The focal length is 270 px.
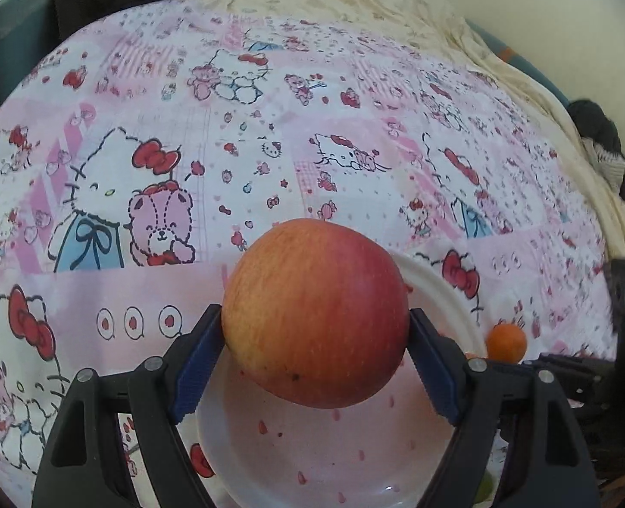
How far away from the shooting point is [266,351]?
0.287ft

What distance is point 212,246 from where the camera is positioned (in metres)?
0.152

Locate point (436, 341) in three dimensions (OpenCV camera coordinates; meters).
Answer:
(0.044, 0.032, 0.084)

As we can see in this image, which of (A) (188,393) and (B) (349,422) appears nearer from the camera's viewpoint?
(A) (188,393)

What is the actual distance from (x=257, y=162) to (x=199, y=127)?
65 mm

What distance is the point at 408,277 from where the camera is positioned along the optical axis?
18.4 cm

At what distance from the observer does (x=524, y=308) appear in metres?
0.211

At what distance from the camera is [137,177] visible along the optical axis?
154 millimetres

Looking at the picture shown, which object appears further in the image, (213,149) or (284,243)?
(213,149)

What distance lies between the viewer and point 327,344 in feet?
0.277

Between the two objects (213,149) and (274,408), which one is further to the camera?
(213,149)

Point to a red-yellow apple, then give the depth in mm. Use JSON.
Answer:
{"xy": [316, 313], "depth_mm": 85}

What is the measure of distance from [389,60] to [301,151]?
0.349 meters

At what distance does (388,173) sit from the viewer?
235mm

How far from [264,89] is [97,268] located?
0.234 metres

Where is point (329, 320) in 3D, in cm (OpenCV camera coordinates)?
(0.6, 2.2, 8.5)

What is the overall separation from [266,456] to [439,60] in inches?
36.65

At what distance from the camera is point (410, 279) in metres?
0.184
